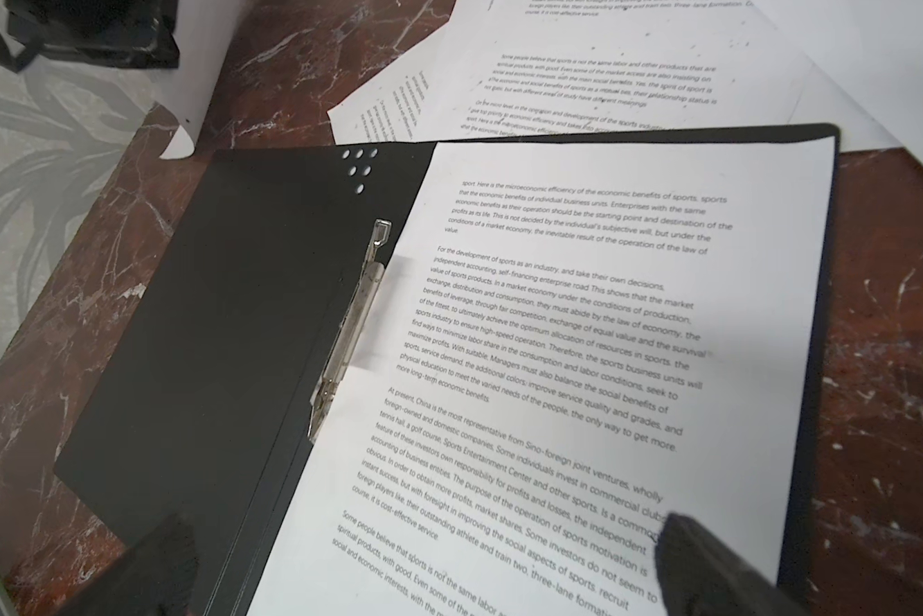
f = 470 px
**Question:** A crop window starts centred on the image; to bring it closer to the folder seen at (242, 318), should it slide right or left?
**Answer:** left

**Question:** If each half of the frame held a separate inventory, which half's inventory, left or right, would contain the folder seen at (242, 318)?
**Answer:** left

